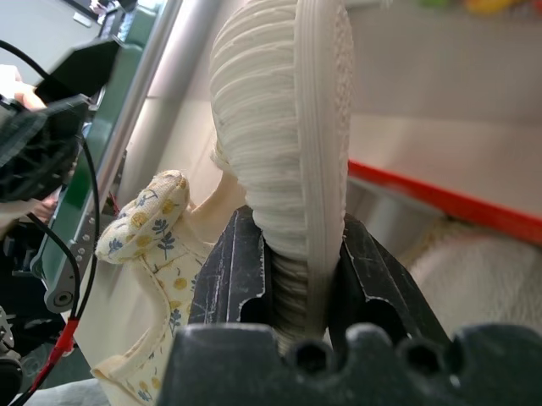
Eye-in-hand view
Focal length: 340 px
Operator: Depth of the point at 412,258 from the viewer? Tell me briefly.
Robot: Approximately 18.4 centimeters.
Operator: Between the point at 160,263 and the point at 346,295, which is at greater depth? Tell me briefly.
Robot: The point at 160,263 is farther.
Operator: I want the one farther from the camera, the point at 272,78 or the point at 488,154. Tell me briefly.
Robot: I think the point at 488,154.
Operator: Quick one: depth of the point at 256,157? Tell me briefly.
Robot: That's 6.5 centimeters.
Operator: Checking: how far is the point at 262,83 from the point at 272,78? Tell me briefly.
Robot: Looks like 0.2 centimeters.
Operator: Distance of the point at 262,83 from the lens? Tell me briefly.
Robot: Looks like 6.3 centimeters.
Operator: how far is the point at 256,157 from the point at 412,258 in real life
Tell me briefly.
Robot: 15.1 centimeters or so.
